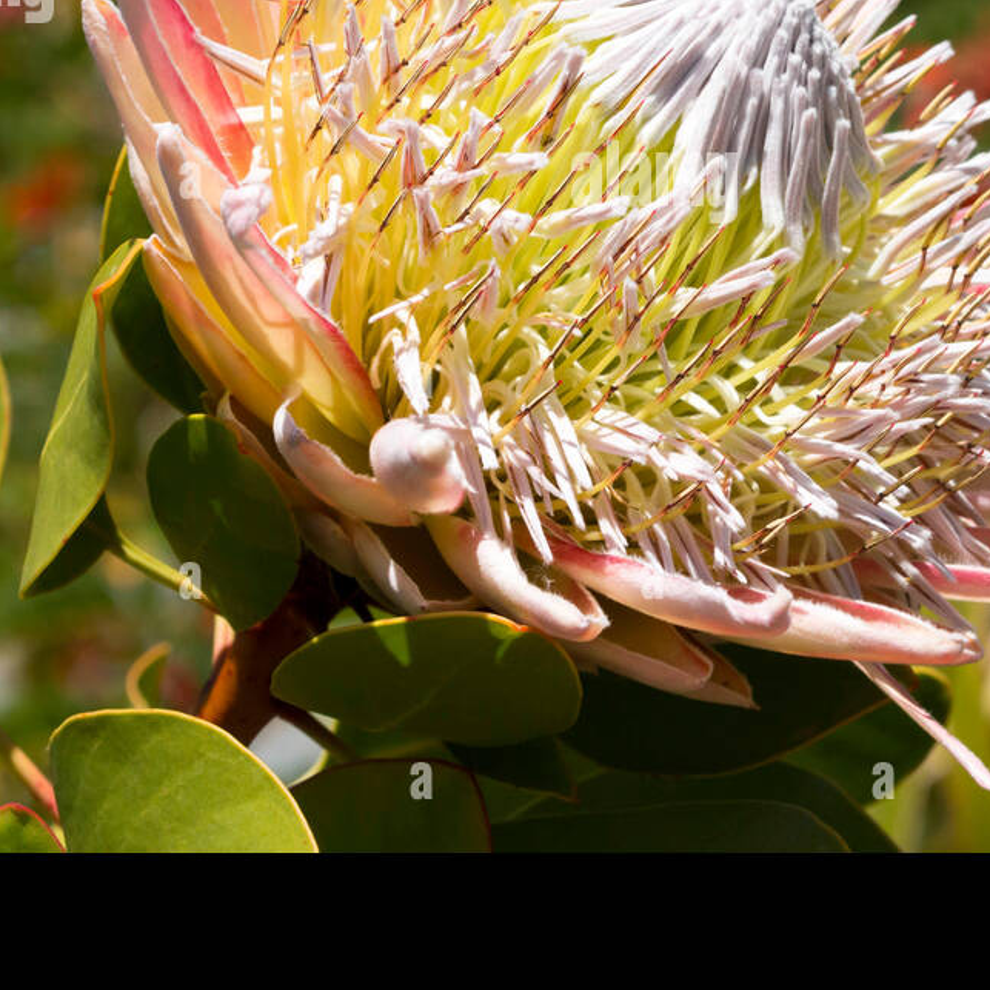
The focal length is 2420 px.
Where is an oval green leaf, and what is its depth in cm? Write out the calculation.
Pixel: (79, 444)
Edge pixels: (46, 588), (119, 248)
Size in pixels = √((119 - 46)² + (588 - 248)²) = 348 px
Actual size ≈ 4.8 cm
Depth = focal length · actual size / size in pixels = 2420 · 4.8 / 348 = 33.4 cm
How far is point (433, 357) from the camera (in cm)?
34.3
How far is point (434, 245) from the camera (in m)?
0.34
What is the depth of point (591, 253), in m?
0.35
